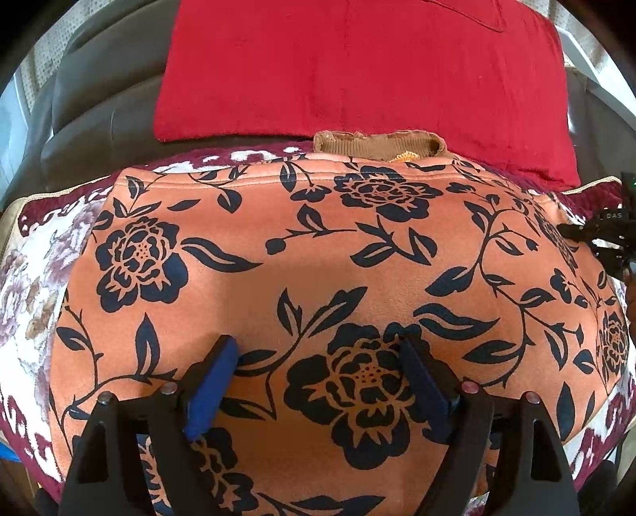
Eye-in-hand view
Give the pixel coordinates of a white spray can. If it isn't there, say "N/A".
N/A
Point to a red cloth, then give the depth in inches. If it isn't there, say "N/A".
358,68, 10 inches
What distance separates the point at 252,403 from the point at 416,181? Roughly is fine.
7 inches
